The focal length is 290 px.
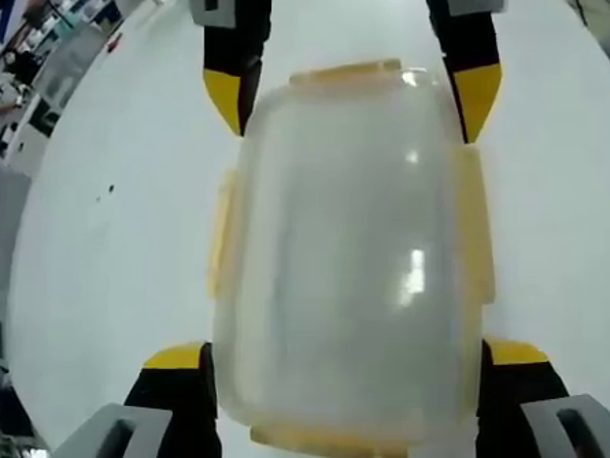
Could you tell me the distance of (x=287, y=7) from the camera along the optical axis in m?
0.30

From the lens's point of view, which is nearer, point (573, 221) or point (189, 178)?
point (573, 221)

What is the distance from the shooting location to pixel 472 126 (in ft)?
0.35

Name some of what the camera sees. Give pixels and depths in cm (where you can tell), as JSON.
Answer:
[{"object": "yellow latches", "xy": [472, 229]}, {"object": "white table", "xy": [104, 250], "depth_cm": 27.3}, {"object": "clear plastic food container", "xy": [348, 277]}]

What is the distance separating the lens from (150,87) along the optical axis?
356 millimetres

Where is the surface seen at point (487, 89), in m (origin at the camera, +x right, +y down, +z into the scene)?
(0.073, -0.056, 0.091)

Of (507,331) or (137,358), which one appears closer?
(507,331)

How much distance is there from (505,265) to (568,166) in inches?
3.60

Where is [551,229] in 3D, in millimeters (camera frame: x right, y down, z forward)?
(152, 3, 133)

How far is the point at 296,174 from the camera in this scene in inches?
6.63

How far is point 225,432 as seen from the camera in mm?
167

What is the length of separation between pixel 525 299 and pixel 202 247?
227 mm

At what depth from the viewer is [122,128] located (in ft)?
1.13

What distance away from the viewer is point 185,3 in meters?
0.48

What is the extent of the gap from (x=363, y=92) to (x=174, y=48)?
395mm

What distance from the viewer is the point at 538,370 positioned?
0.203 ft

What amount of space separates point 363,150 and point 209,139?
163 mm

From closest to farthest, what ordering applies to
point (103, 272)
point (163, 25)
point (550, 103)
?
point (550, 103) → point (103, 272) → point (163, 25)
